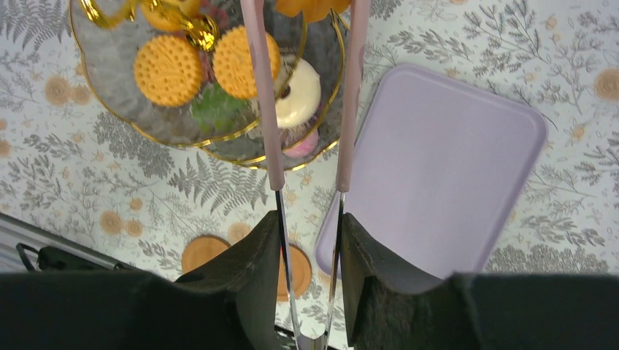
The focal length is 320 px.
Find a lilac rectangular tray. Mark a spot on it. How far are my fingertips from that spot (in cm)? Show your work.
Where the fingertips would meet: at (310, 217), depth ≈ 14.9 cm
Lilac rectangular tray: at (452, 140), depth ≈ 41.6 cm
Forward = object depth - fingertip depth = 41.6 - 14.9 = 26.7 cm
Right of the fingertips ≈ 18.5 cm
Down from the fingertips ≈ -6.9 cm
Straight-line distance = √(forward² + right² + down²) = √(26.7² + 18.5² + (-6.9)²) = 33.2 cm
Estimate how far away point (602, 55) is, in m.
0.385
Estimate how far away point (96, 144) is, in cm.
48.6
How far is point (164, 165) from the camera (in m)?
0.475
